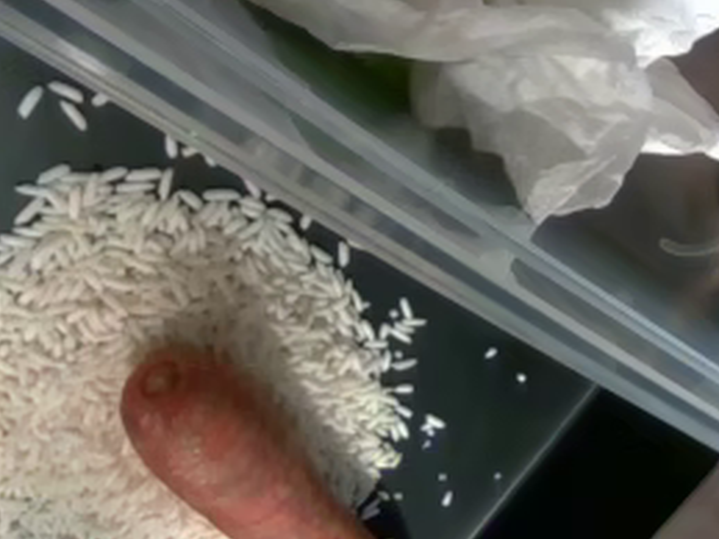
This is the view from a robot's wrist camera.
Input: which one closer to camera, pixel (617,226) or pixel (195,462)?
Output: pixel (195,462)
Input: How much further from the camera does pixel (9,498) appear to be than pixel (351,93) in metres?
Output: 0.033
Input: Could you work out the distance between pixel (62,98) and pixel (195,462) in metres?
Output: 0.074
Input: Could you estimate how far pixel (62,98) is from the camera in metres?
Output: 0.173
